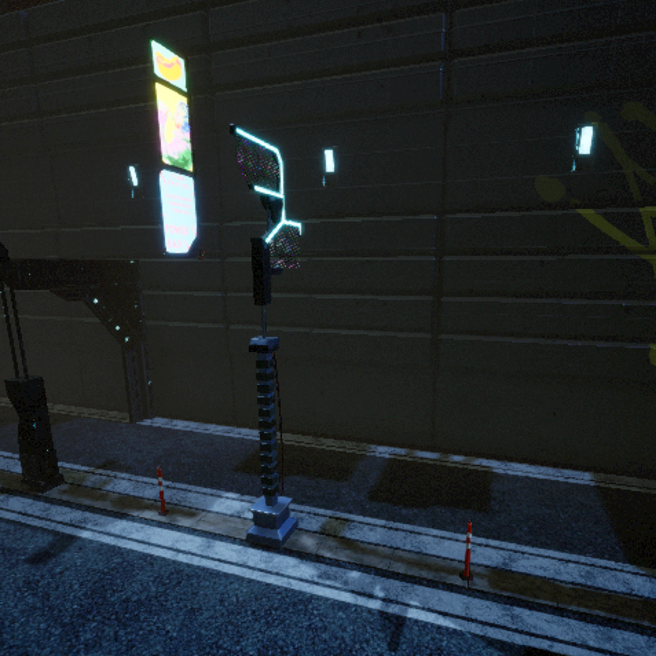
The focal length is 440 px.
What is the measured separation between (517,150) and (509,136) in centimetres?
35

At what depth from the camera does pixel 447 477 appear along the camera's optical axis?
9749 millimetres

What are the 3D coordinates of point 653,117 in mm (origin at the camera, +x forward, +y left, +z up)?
(8909, -6510, 4150)

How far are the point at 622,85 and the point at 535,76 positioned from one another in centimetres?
169

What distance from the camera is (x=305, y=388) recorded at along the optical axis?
1247cm

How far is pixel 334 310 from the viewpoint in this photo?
38.2ft

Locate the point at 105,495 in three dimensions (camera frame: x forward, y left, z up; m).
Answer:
(9.28, 4.72, -3.60)

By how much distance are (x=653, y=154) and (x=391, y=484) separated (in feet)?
28.6

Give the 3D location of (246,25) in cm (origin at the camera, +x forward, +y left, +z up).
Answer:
(1151, 193, 725)

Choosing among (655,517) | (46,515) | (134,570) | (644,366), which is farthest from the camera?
(644,366)

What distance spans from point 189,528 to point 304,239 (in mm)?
7298

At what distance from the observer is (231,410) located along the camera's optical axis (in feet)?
44.2

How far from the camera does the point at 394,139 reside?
10.8 meters

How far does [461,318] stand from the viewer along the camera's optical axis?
10490 millimetres

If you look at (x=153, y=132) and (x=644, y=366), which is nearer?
(x=644, y=366)

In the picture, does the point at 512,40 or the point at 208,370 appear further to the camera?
the point at 208,370

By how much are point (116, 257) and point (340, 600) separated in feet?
40.0

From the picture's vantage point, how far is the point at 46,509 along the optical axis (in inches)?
347

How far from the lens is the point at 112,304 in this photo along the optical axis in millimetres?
12763

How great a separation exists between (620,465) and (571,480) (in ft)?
4.59

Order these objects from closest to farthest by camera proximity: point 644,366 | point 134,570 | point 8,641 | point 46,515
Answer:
point 8,641
point 134,570
point 46,515
point 644,366

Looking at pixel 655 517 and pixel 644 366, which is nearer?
pixel 655 517

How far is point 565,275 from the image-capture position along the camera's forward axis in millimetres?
9580
